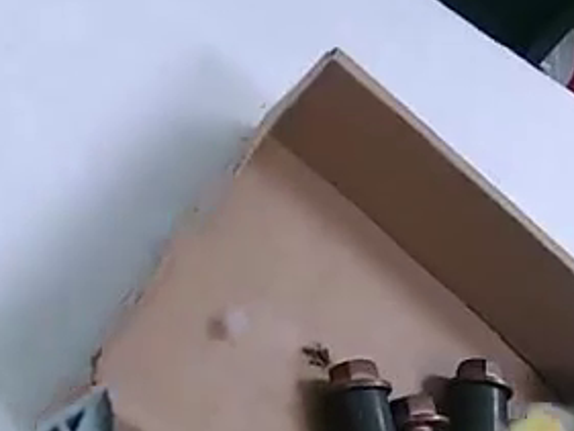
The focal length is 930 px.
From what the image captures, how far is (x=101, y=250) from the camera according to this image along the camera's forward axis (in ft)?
0.957

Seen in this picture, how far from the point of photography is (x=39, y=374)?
0.258m

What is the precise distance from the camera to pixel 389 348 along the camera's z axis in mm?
339

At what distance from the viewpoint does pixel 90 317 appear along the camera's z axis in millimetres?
277

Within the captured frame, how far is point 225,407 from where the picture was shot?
0.951 feet

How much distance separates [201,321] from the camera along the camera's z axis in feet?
0.975

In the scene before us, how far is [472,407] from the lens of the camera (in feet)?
1.072
